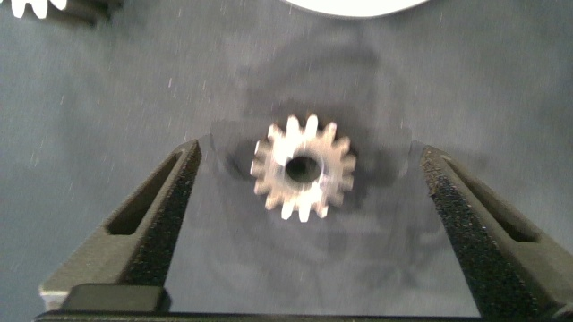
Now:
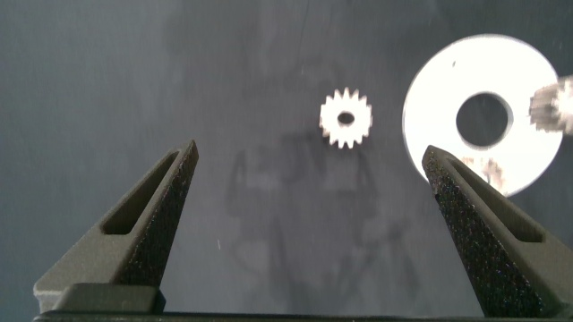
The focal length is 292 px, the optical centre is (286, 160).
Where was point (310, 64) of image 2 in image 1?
out of view
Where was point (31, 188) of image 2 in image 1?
out of view
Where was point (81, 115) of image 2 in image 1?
out of view
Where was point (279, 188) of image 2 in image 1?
[43, 146]
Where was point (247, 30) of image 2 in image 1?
out of view
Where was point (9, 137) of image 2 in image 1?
out of view
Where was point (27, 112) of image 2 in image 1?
out of view
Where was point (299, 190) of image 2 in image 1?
[77, 138]
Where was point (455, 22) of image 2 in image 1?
out of view
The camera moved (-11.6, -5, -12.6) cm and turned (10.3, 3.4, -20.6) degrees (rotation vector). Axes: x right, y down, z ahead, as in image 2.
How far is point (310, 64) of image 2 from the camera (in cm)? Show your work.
Match in image 1: out of view, so can't triangulate
Depth by eye ~ 25.3 cm
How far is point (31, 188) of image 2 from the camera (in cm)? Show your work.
Match in image 1: out of view, so can't triangulate
Depth by eye ~ 26.1 cm
